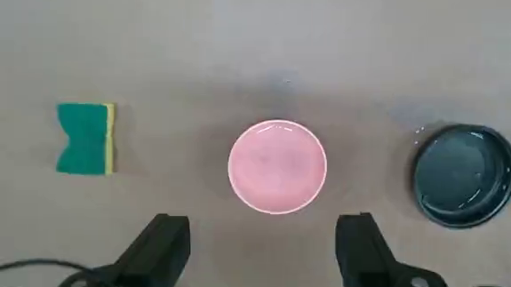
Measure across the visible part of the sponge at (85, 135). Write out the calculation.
True size ~ 10.6 cm
Endpoints: (85, 174), (86, 103)
Size in the image = sqrt((86 - 85)**2 + (174 - 103)**2) = 71 px
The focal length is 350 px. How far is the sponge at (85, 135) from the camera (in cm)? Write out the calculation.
Distance from the camera = focal length * true size / size in the image = 350 * 10.6 / 71 = 52.3 cm
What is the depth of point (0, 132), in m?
0.495
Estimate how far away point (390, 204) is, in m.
0.542
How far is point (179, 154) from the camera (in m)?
0.512
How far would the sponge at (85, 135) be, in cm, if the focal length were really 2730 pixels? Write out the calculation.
Distance from the camera = focal length * true size / size in the image = 2730 * 10.6 / 71 = 407.6 cm
